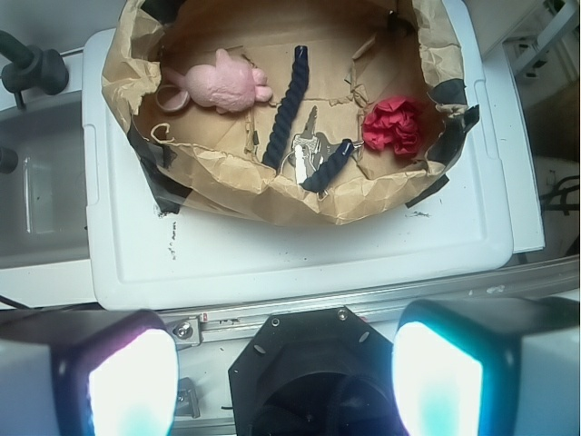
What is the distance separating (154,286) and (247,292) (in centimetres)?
9.2

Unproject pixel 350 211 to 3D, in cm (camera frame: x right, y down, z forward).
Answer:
(4.8, -0.7, 19.3)

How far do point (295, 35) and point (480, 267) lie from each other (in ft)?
0.975

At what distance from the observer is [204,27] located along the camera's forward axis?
28.8 centimetres

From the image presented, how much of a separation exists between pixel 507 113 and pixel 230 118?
0.285 m

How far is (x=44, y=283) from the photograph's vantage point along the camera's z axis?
29.8cm

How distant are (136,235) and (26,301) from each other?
14.6 cm

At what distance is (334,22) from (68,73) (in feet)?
0.959

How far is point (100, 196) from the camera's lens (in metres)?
0.298

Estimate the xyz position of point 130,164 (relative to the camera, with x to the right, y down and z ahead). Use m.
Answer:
(-0.148, -0.058, 0.300)

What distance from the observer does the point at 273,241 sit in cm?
29.1

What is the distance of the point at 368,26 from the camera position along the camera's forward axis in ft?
0.963

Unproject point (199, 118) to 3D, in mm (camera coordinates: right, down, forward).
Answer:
(-76, -103, 295)

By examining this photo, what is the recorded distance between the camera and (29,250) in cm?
30.1

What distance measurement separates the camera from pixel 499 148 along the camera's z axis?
289 millimetres

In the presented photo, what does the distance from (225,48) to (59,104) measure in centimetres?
19.2

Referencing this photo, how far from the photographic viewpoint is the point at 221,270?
29.1cm

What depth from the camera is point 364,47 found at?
0.921ft
